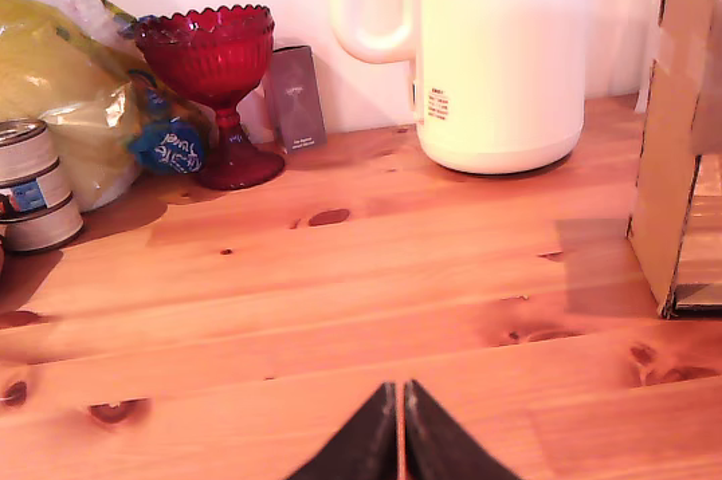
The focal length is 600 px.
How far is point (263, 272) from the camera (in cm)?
44.7
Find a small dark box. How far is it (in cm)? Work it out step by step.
Pixel: (294, 95)
Edges: (283, 47), (301, 148)
Apparent size = sqrt((301 - 283)^2 + (148 - 47)^2) = 103 px
Actual size: about 10.7 cm
Distance = focal length * actual size / apparent size = 600 * 10.7 / 103 = 62.3 cm
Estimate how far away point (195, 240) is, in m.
0.503
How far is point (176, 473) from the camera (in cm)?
29.5
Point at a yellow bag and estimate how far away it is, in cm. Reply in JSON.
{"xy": [20, 73], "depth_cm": 48.8}
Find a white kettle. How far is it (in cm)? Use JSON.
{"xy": [497, 47], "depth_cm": 48.9}
